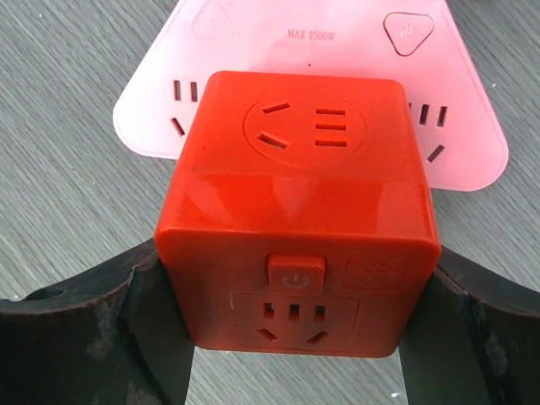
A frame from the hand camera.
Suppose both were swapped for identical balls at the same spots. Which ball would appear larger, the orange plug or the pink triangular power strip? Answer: the orange plug
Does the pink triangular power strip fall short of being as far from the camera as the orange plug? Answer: no
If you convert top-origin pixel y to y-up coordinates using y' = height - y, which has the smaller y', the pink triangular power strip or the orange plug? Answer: the orange plug
